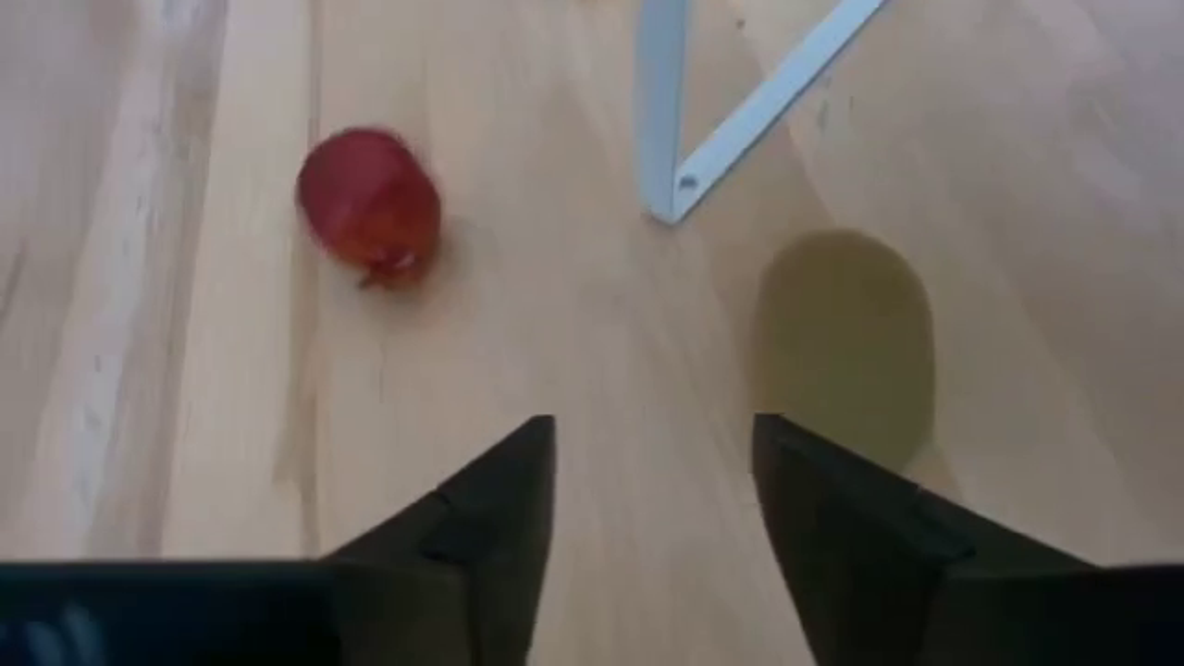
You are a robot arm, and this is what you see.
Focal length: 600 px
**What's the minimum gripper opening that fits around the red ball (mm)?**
Around 40 mm across.

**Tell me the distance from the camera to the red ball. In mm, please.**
186 mm, roughly.

